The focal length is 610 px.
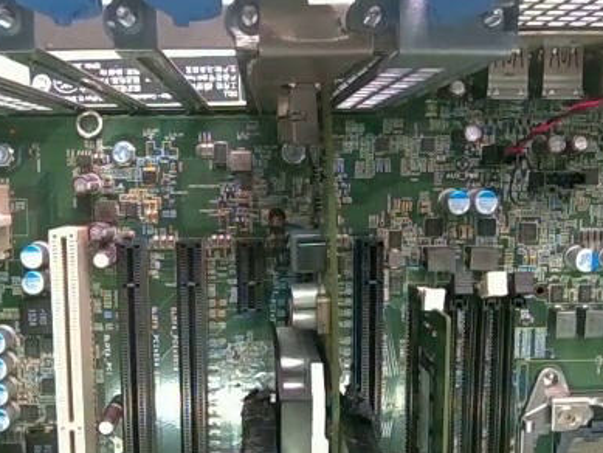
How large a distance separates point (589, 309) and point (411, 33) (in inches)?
6.12

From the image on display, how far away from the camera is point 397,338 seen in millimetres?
219

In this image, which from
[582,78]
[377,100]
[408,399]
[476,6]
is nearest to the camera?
[476,6]

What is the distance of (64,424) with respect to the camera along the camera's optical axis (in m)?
0.202

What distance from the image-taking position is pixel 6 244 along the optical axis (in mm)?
203

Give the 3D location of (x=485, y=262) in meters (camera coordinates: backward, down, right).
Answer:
(-0.216, 0.013, 0.064)

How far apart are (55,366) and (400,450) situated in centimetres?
12.5

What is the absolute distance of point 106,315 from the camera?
21.2 cm

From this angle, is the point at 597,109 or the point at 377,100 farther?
the point at 597,109

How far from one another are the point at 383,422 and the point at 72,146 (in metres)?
0.147

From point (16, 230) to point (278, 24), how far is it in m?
0.146

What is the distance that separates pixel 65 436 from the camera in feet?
0.664

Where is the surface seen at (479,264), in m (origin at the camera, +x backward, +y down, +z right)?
(-0.215, 0.013, 0.062)

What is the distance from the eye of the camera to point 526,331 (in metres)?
0.222

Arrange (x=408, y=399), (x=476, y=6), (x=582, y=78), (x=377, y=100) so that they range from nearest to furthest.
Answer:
(x=476, y=6) < (x=377, y=100) < (x=582, y=78) < (x=408, y=399)

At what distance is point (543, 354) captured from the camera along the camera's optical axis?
22.4cm

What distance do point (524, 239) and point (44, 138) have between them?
0.562 feet

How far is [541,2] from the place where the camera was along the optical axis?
0.151 metres

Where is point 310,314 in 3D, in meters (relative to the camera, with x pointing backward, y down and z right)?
(-0.157, 0.022, 0.002)

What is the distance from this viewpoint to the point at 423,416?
0.721 ft

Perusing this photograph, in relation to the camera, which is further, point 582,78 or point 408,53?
point 582,78

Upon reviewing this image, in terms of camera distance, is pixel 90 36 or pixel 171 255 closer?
pixel 90 36

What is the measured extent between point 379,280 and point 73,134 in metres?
0.117
